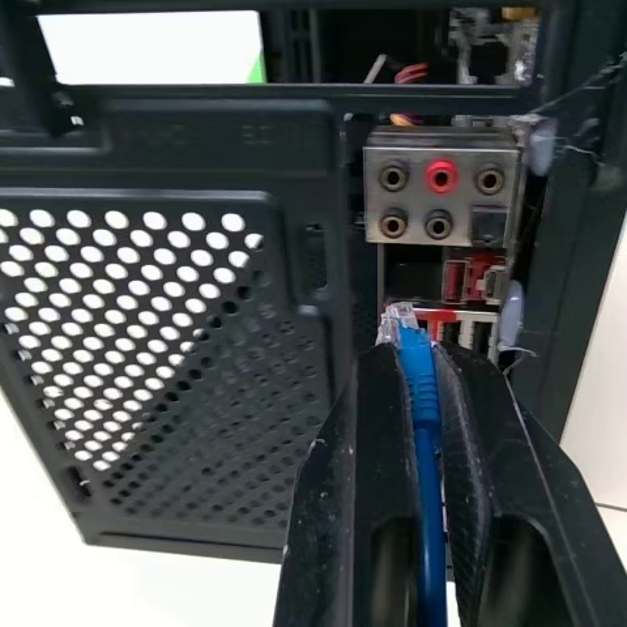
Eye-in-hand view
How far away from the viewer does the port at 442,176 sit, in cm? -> It's about 12.3 cm away.
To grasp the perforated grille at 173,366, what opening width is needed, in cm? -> Just about 10.0 cm.
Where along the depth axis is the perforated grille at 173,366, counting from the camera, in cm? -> The perforated grille at 173,366 sits about 16.1 cm away.
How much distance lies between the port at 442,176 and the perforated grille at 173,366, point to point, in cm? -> 10.0 cm or so.
